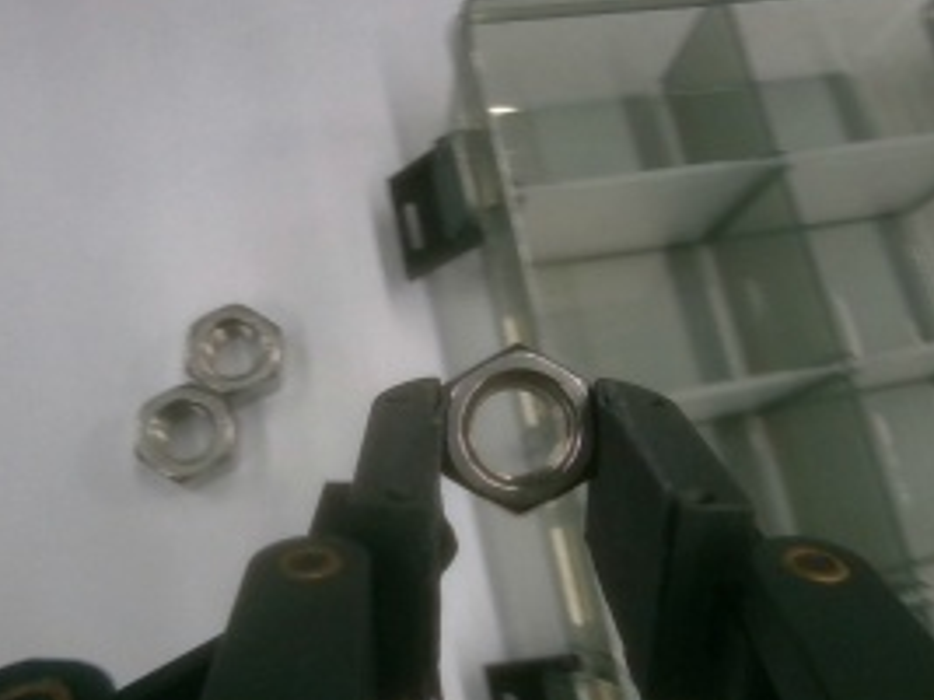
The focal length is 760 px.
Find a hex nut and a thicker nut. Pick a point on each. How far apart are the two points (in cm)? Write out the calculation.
Hex nut: pixel (543, 376), depth: about 9.4 cm
Thicker nut: pixel (232, 327), depth: about 18.0 cm
Offset across the image: about 6.4 cm
Depth offset = 18.0 - 9.4 = 8.6 cm
Total distance = sqrt(offset across the image^2 + depth offset^2) = sqrt(6.4^2 + 8.6^2) = 10.7 cm
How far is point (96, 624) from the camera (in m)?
0.169
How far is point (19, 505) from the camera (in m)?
0.174
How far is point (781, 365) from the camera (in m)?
0.180
